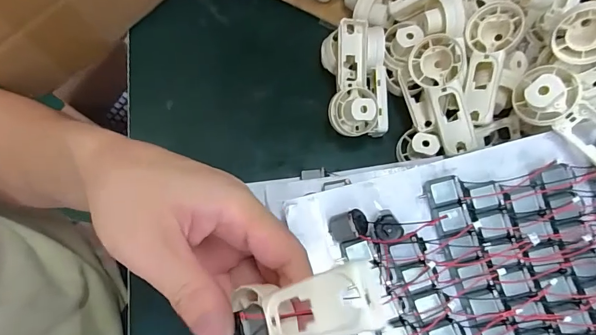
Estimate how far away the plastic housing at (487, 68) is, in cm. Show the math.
Endpoints: (516, 3), (473, 123)
Actual span ≈ 9.8 cm
Span in the image = √((516 − 473)² + (123 − 3)²) = 127 px
Focal length ≈ 390 px
Distance from the camera = focal length × actual span / span in the image = 390 × 9.8 / 127 = 30.1 cm
